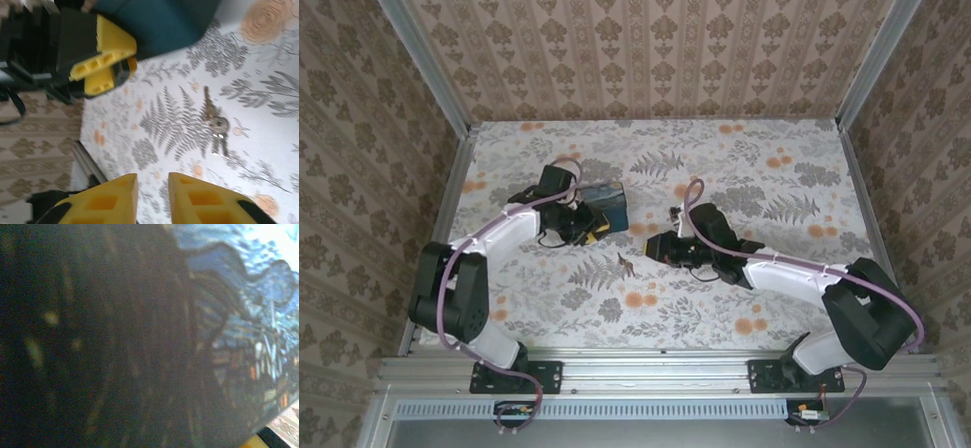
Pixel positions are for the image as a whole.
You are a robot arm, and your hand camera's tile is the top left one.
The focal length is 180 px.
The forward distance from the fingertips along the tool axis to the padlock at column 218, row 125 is 0.10 metres.
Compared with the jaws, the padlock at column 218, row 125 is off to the right.
